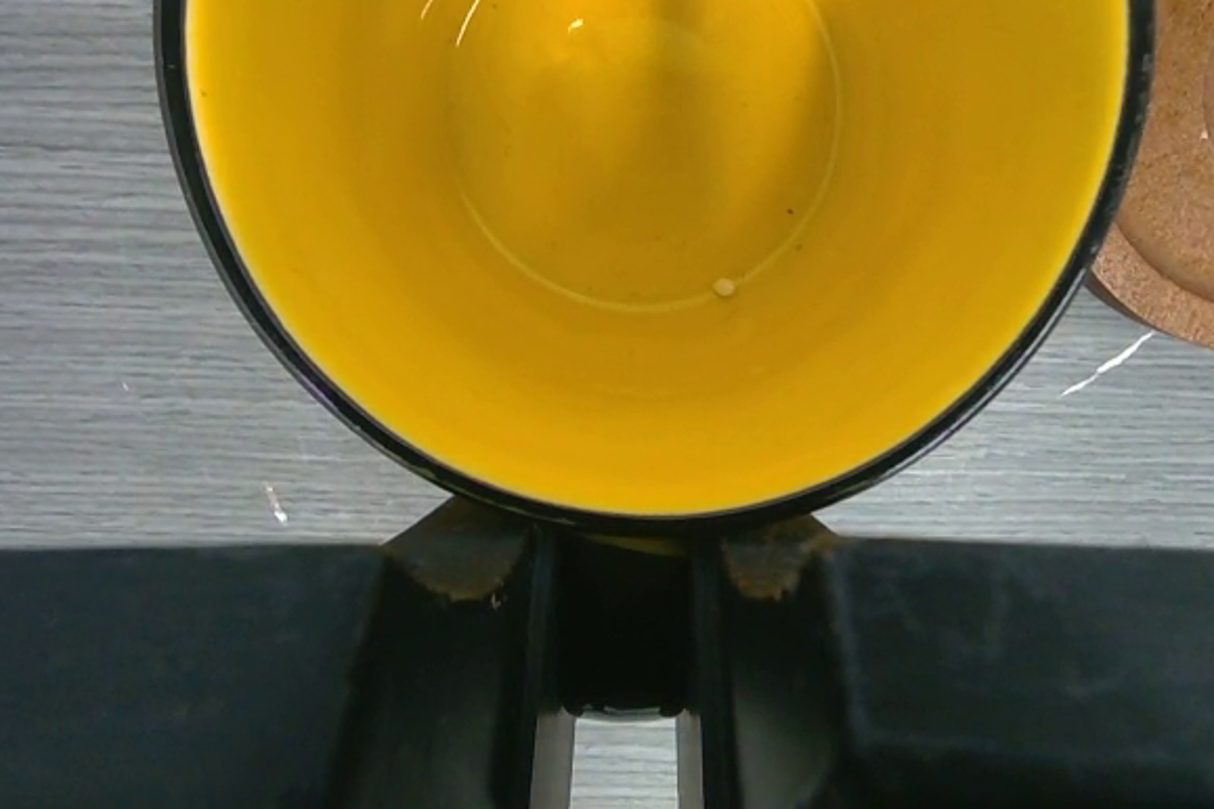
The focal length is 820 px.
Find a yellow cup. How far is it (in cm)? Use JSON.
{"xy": [657, 162], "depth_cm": 14.9}
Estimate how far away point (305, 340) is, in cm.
8.0
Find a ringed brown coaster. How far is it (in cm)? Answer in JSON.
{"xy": [1202, 260], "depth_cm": 16.5}
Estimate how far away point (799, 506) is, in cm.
8.1
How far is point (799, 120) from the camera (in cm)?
14.5
